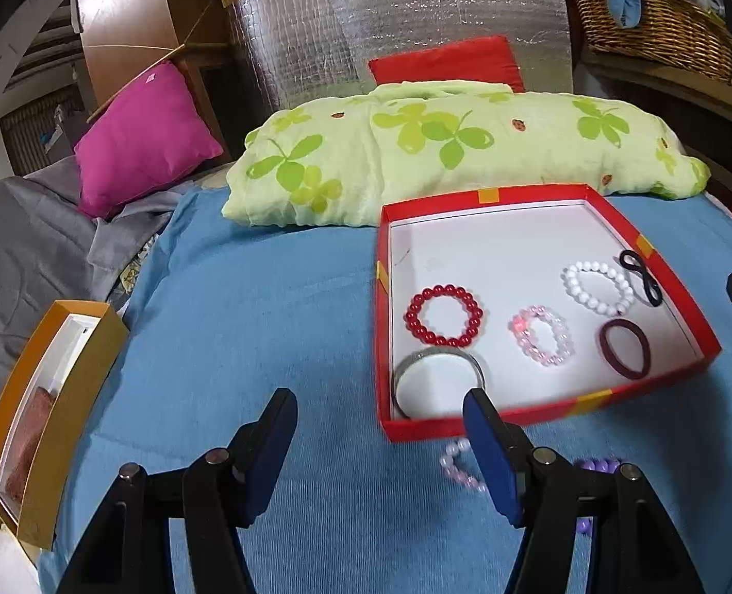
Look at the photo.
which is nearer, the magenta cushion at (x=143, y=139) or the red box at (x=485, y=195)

The red box.

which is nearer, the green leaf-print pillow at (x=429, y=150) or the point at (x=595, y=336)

The point at (x=595, y=336).

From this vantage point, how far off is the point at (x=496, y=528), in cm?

12.7 cm.

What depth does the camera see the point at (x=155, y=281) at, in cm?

44.0 cm.

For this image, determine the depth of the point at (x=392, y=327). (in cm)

25.2 cm.

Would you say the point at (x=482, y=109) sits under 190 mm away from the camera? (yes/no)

No.

